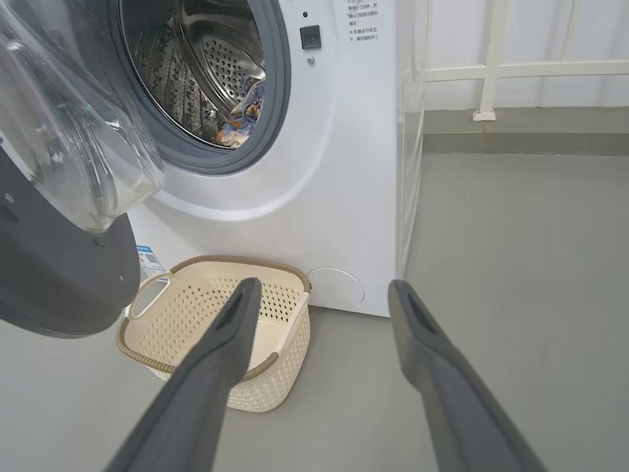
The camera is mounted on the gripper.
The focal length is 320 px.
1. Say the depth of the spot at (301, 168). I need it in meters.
about 0.445 meters
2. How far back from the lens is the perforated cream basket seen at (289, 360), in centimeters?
about 43.8 centimeters
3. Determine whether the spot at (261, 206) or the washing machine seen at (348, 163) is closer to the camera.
the washing machine seen at (348, 163)
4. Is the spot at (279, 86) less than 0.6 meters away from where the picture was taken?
yes
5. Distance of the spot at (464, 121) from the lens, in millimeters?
about 1012 millimeters
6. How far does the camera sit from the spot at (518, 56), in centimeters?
about 94.0 centimeters
